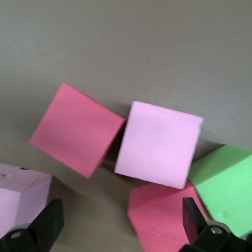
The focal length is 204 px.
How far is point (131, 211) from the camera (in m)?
0.170
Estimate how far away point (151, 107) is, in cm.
16.7
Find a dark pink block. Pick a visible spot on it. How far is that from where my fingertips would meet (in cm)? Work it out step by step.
Where the fingertips would meet: at (123, 201), depth ≈ 16.4 cm
Dark pink block: at (164, 217), depth ≈ 16.8 cm
Forward = object depth − fingertip depth = 16.8 − 16.4 = 0.4 cm
Right of the fingertips ≈ 3.4 cm
Down from the fingertips ≈ 1.6 cm
Distance = √(forward² + right² + down²) = √(0.4² + 3.4² + 1.6²) = 3.8 cm
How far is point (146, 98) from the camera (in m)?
0.226
